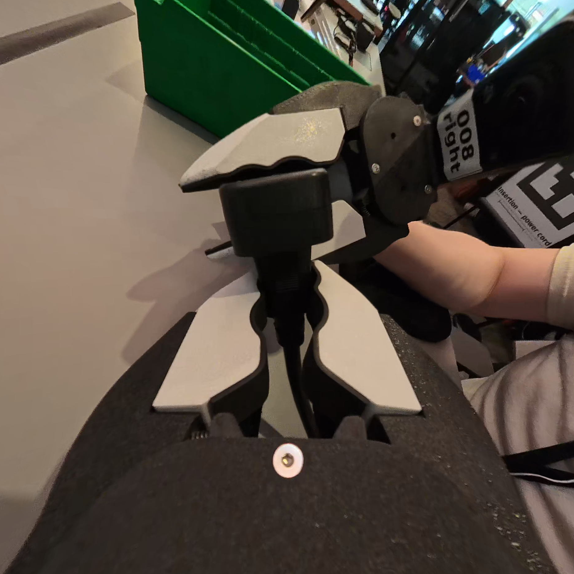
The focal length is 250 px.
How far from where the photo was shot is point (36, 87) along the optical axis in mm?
239

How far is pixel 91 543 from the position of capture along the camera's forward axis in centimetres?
4.0

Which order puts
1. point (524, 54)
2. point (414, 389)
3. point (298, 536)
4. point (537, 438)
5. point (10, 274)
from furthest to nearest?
point (537, 438) → point (10, 274) → point (524, 54) → point (414, 389) → point (298, 536)

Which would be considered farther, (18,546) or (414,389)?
(18,546)

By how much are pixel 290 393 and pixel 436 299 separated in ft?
0.818

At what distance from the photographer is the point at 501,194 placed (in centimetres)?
64.6

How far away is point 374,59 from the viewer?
1.153 metres

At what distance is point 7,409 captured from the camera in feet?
0.451

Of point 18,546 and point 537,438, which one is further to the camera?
point 537,438

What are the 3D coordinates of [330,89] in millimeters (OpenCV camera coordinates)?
(23, -105, 132)

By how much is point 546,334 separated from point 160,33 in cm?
248.2

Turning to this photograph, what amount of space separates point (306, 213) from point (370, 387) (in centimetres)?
5.8

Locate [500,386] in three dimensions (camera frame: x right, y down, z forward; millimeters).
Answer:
(282, 132, 324)

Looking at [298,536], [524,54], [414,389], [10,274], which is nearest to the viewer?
[298,536]

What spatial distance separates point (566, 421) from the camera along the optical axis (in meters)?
0.245

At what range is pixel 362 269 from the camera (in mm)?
314

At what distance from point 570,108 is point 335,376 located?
122mm

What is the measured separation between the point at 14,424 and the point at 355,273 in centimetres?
30.0

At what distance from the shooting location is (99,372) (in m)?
0.162

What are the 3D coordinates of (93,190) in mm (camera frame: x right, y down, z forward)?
(-166, -83, 217)

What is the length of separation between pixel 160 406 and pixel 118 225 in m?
0.203

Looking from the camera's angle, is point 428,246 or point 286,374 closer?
point 286,374

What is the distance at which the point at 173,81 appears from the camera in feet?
0.925
